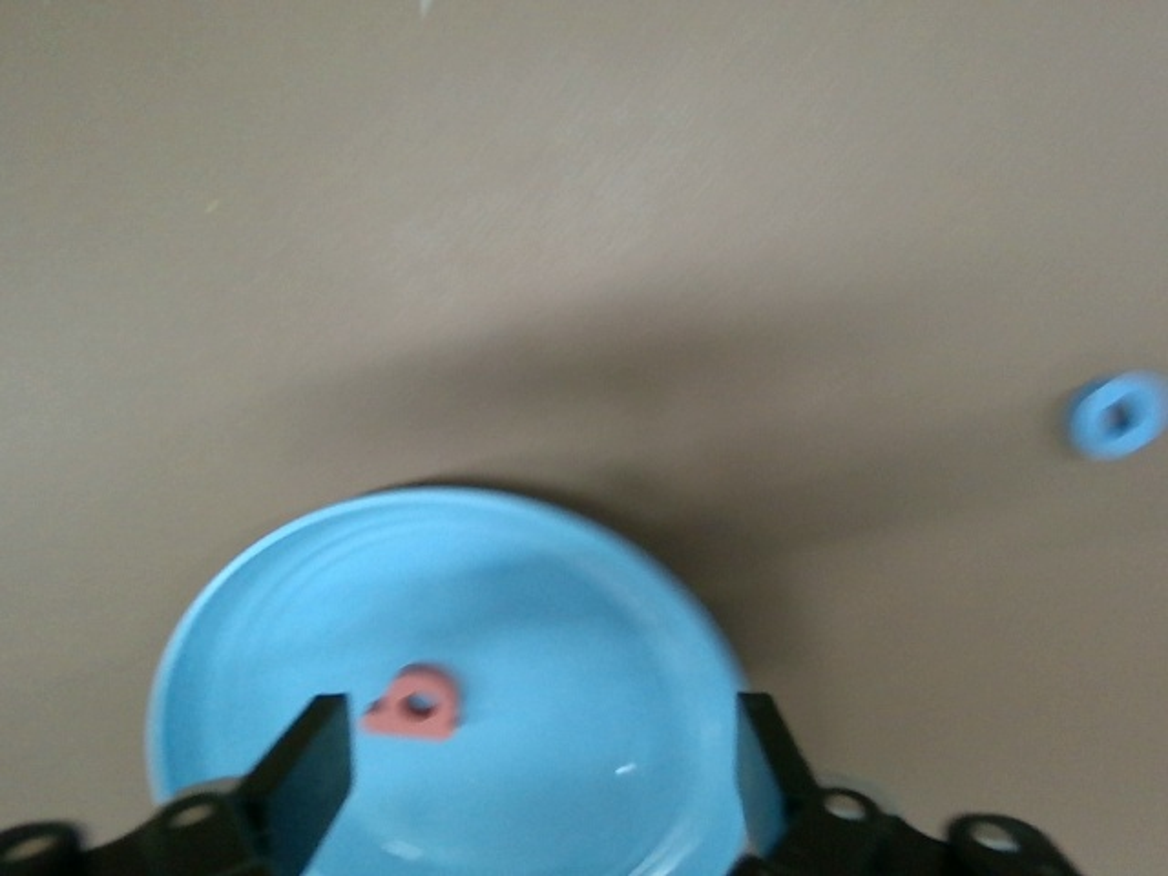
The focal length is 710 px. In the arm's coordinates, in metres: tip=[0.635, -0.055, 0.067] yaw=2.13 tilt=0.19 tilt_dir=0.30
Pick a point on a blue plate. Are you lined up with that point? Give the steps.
Blue plate: at (548, 584)
Going straight down, the gripper lands at: (566, 587)
Gap right in the picture: about -0.005 m
Gap up in the picture: about 0.001 m
Picture right, in the arm's axes = (cos(yaw), sin(yaw)) = (cos(2.13), sin(2.13)) = (-0.531, 0.848)
Picture up, in the arm's axes = (-sin(yaw), cos(yaw)) = (-0.848, -0.531)
Move = gap right * picture right + gap up * picture up = -0.005 * (-0.531, 0.848) + 0.001 * (-0.848, -0.531) = (0.002, -0.005) m
Target = tip + move = (0.635, -0.055) + (0.002, -0.005) = (0.637, -0.060) m
Distance to move = sqrt(0.002^2 + (-0.005)^2) = 0.005 m
Lined up (within 0.02 m)? 0.005 < 0.02, so yes
